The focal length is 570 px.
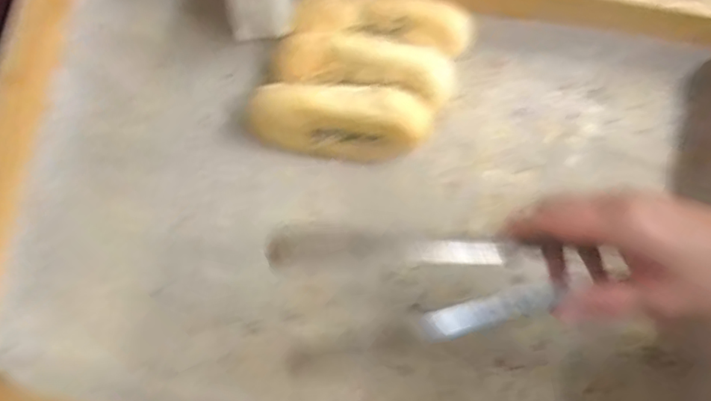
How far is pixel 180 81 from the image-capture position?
515 mm

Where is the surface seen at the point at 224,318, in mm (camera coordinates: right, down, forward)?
(-109, 98, 477)

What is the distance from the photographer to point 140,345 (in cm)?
47.5

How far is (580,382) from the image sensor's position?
0.459 metres

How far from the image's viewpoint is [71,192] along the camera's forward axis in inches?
19.55

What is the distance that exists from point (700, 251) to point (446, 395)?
0.757ft

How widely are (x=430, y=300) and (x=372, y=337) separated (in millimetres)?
57

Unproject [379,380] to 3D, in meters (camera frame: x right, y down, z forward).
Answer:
(0.019, 0.146, 0.465)

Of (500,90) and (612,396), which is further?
(500,90)

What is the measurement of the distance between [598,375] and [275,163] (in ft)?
1.043

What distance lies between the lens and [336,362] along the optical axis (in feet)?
1.538

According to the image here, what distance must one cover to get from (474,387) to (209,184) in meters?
0.279

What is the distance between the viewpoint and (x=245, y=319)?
47.6cm

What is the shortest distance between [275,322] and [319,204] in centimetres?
10.4

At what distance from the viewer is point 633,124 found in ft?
1.624

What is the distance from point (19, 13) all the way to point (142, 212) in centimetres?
18.2

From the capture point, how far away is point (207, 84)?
1.663ft

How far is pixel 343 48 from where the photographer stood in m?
0.461

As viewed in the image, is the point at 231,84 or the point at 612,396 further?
the point at 231,84

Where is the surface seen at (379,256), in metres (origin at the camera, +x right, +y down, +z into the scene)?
(0.020, 0.047, 0.479)
